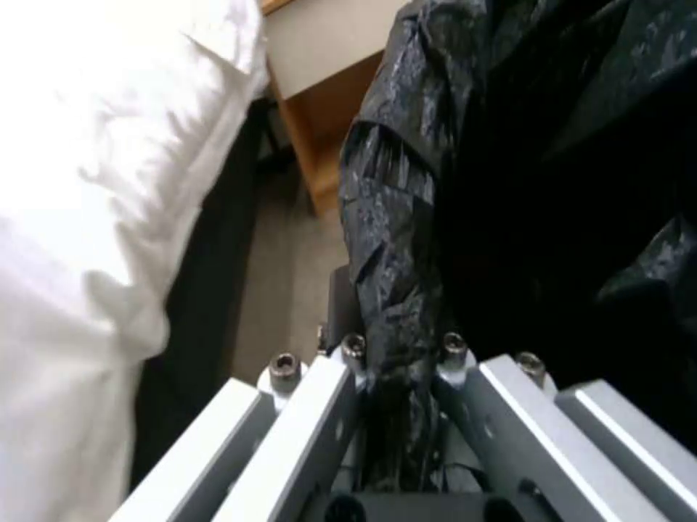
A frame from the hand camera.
Okay, the spot at pixel <146, 302> versus the spot at pixel <310, 175>: which one's closer to the camera? -> spot at pixel <146, 302>
What depth does the camera see the spot at pixel <23, 391> at (millimeters)? -> 202
How far away does the spot at pixel <149, 187> sit from the point where this was shot (millimeters)? -> 383
Tell me if the spot at pixel <111, 39> is nearer to the camera than 200 mm. Yes or no? -> No.
For this image, determine the depth of the spot at pixel <181, 255>. Give it in millimeters. -> 451
Need depth of the spot at pixel <293, 104> from the camera. Give it in millimeters. -> 1010
